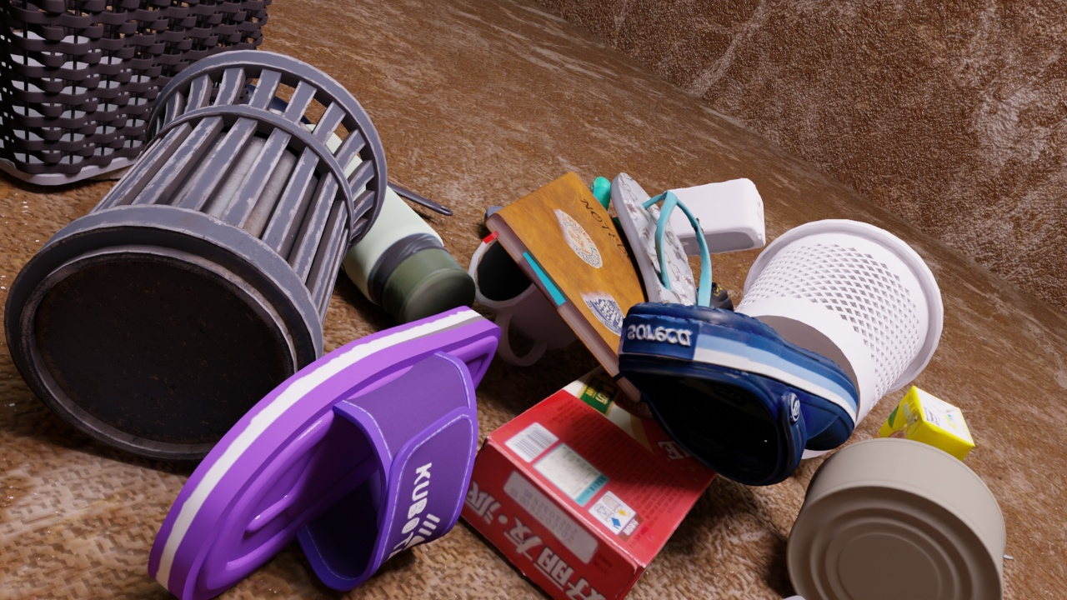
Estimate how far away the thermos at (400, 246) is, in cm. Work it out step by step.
Edge pixels: (379, 213), (471, 304)
Real size parallel to the image plane ≈ 10.8 cm
Apparent size = √((471 − 379)² + (304 − 213)²) = 129 px
Focal length ≈ 760 px
Depth = focal length × real size ÷ apparent size = 760 × 10.8 ÷ 129 = 63.6 cm
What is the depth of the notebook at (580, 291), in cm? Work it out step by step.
Edge pixels: (489, 216), (640, 398)
Real size parallel to the image plane ≈ 18.9 cm
Apparent size = √((640 − 489)² + (398 − 216)²) = 236 px
Depth = focal length × real size ÷ apparent size = 760 × 18.9 ÷ 236 = 60.9 cm
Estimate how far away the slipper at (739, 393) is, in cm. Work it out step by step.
Edge pixels: (624, 319), (845, 442)
Real size parallel to the image plane ≈ 16.2 cm
Apparent size = √((845 − 624)² + (442 − 319)²) = 253 px
Depth = focal length × real size ÷ apparent size = 760 × 16.2 ÷ 253 = 48.7 cm
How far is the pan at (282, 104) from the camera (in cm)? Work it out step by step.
Edge pixels: (246, 85), (444, 216)
Real size parallel to the image plane ≈ 24.2 cm
Apparent size = √((444 − 246)² + (216 − 85)²) = 237 px
Depth = focal length × real size ÷ apparent size = 760 × 24.2 ÷ 237 = 77.6 cm
